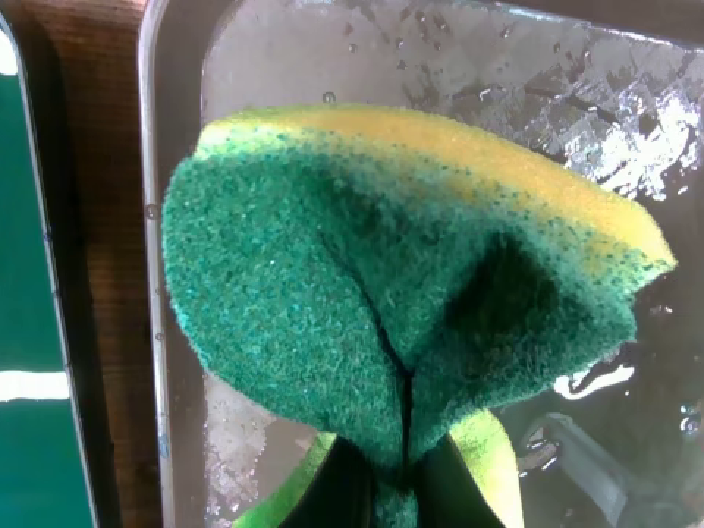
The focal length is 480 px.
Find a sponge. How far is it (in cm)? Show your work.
Pixel: (396, 279)
Edges: (175, 172), (581, 369)
Span in the image = sqrt((581 - 175)**2 + (369 - 172)**2) = 451 px
Real span ~ 6.5 cm
Depth = focal length * real span / span in the image = 480 * 6.5 / 451 = 6.9 cm
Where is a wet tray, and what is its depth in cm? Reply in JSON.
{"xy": [660, 88], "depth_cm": 17.1}
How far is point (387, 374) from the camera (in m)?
0.07
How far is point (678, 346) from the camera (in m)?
0.23
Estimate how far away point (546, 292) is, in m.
0.07
